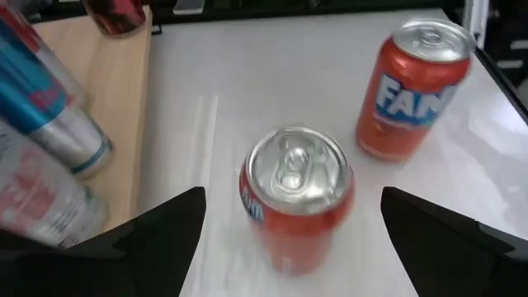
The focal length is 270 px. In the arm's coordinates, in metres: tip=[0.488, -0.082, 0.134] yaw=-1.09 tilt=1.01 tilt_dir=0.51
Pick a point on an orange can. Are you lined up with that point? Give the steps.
Orange can: pixel (297, 196)
Spot straight below the gripper: (290, 215)
Error right in the image ≈ 0.003 m
Error up in the image ≈ 0.008 m
Image right, in the arm's axes = (cos(yaw), sin(yaw)) = (cos(-1.09), sin(-1.09)) = (0.462, -0.887)
Image up, in the arm's axes = (-sin(yaw), cos(yaw)) = (0.887, 0.462)
Move = error right · image right + error up · image up = 0.003 · (0.462, -0.887) + 0.008 · (0.887, 0.462) = (0.008, 0.001) m
Target = tip + move = (0.488, -0.082) + (0.008, 0.001) = (0.496, -0.081) m
Length of the move = √(0.008² + 0.001²) = 0.008 m
Lined up (within 0.02 m)? 0.008 < 0.02, so yes
